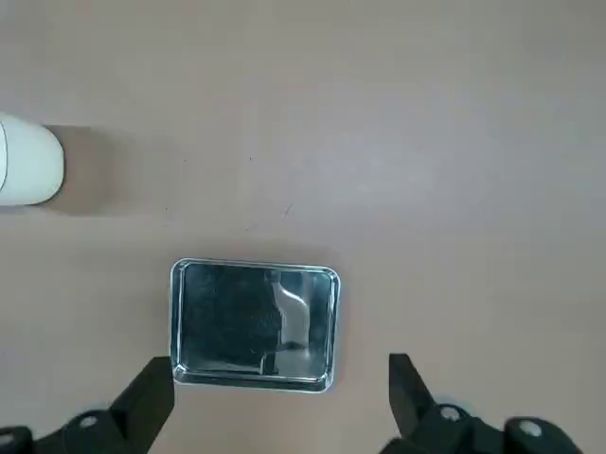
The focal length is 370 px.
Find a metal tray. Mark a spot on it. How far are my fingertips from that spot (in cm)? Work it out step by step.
Where the fingertips would meet: at (284, 356), depth ≈ 15.6 cm
Metal tray: at (253, 323), depth ≈ 58.2 cm
Forward = object depth - fingertip depth = 58.2 - 15.6 = 42.6 cm
Right of the fingertips ≈ -7.2 cm
Down from the fingertips ≈ 9.7 cm
Total distance = √(forward² + right² + down²) = √(42.6² + (-7.2)² + 9.7²) = 44.3 cm
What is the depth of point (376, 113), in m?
0.567
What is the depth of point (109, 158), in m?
0.576
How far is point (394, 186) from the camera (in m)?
0.575
